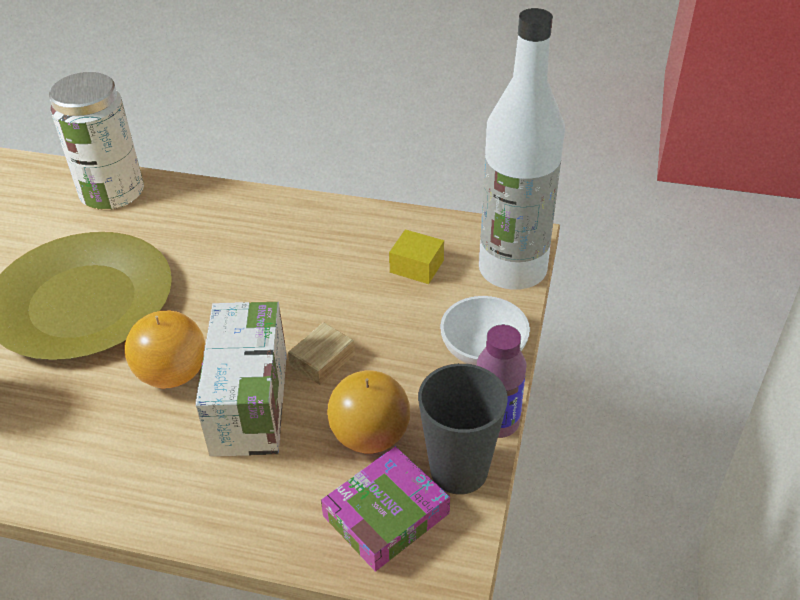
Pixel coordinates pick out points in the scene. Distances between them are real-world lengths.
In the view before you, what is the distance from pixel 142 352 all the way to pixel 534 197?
408 millimetres

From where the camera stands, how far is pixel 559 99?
7.885ft

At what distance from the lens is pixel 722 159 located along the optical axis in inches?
81.37

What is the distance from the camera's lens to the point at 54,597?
4.698 feet

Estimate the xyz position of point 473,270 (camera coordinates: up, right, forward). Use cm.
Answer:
(3.3, 8.2, 103.4)

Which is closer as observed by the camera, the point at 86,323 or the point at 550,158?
the point at 550,158

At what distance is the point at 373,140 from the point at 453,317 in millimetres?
1401

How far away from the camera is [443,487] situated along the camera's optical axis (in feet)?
2.705

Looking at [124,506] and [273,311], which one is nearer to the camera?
[124,506]

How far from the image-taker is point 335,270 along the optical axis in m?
1.038

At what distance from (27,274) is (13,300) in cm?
4.0

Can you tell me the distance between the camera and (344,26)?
2699 millimetres

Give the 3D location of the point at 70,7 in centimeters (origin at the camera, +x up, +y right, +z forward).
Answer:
(88.6, -99.8, 281.3)

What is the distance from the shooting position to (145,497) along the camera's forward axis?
2.719ft

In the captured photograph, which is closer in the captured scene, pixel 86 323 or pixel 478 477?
pixel 478 477

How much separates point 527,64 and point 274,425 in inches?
15.73

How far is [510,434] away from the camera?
0.870 m
